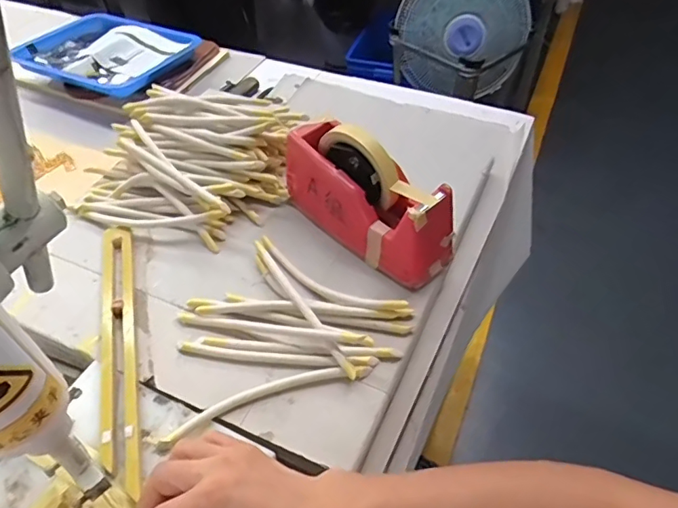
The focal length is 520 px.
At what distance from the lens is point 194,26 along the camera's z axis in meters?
1.802

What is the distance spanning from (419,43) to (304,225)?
117.5cm

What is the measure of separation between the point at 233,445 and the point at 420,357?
0.188 m

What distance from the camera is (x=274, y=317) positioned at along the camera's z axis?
19.66 inches

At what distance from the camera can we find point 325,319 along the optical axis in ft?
1.622

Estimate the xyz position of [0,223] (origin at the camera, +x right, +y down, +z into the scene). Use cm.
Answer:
(-19.5, -1.8, 29.8)

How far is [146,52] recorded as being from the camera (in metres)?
0.874

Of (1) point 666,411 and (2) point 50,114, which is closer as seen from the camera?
(2) point 50,114

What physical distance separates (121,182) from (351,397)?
1.265 feet

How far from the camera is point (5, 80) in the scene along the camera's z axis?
221 mm

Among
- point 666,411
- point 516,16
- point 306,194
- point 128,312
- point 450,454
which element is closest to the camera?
point 128,312

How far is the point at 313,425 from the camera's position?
0.439 metres

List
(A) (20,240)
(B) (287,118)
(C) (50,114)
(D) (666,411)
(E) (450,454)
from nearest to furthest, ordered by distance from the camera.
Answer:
1. (A) (20,240)
2. (B) (287,118)
3. (C) (50,114)
4. (D) (666,411)
5. (E) (450,454)

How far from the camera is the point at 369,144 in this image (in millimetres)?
494

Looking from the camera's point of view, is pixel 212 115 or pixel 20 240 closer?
pixel 20 240

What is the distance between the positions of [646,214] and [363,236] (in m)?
0.884

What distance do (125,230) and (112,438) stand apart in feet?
0.811

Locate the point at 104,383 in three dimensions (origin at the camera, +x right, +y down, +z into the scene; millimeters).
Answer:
(-210, 116, 463)

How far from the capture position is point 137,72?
857mm

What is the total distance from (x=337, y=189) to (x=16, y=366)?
0.331 metres

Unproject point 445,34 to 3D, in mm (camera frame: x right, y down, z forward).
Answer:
(316, -654, 1539)

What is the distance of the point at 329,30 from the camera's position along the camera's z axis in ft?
6.770

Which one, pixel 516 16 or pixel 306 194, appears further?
pixel 516 16
